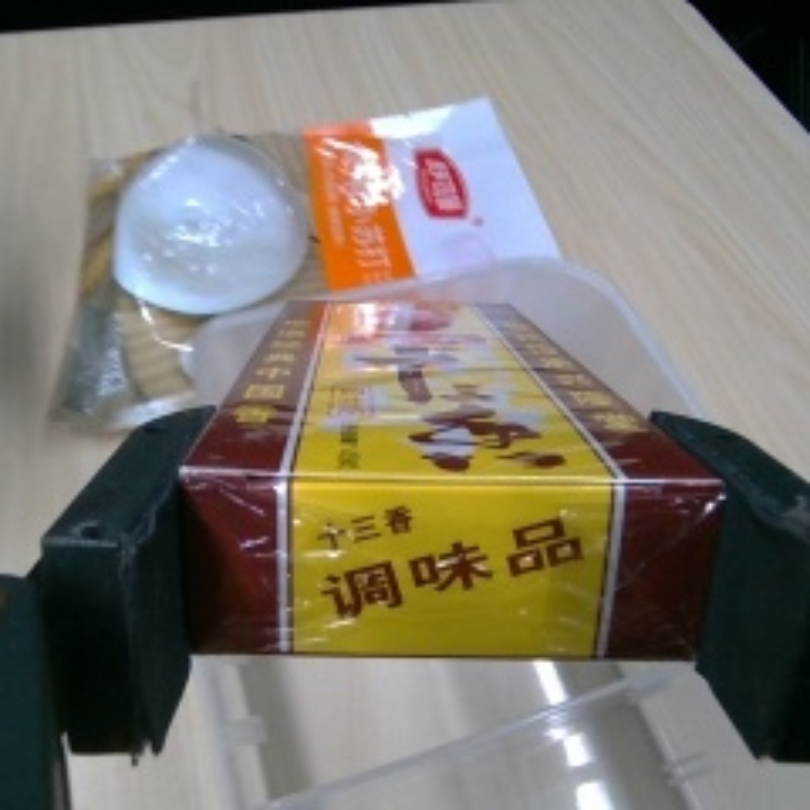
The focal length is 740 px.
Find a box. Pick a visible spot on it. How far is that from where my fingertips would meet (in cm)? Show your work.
Where the fingertips would meet: pixel (415, 448), depth ≈ 11.2 cm
Box: pixel (447, 507), depth ≈ 7.3 cm
Ahead = object depth − fingertip depth = 7.3 − 11.2 = -3.9 cm
Right of the fingertips ≈ 0.0 cm
Down from the fingertips ≈ 0.4 cm
Total distance = √(ahead² + right² + down²) = √((-3.9)² + 0.0² + 0.4²) = 3.9 cm
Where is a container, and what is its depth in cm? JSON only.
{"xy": [487, 754], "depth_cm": 23.1}
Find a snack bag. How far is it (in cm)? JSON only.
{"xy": [264, 237], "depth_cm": 31.6}
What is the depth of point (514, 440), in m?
0.08
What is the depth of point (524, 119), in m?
0.42
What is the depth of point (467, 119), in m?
0.36
